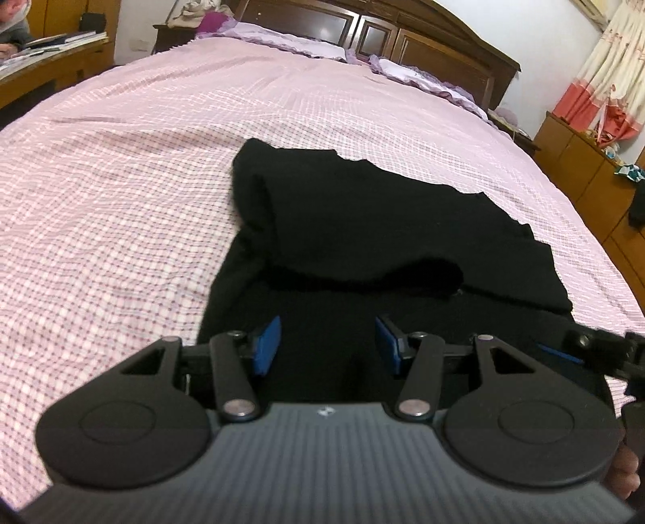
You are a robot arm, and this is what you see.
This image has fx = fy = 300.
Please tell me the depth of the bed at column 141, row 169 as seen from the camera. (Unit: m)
0.277

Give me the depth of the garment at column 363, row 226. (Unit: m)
0.289

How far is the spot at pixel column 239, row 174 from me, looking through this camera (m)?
0.284

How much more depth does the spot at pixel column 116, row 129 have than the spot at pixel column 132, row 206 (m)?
0.053

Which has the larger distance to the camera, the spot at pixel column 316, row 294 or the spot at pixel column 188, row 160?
spot at pixel column 188, row 160

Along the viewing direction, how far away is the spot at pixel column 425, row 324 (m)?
0.229

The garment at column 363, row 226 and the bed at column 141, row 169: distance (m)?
0.246

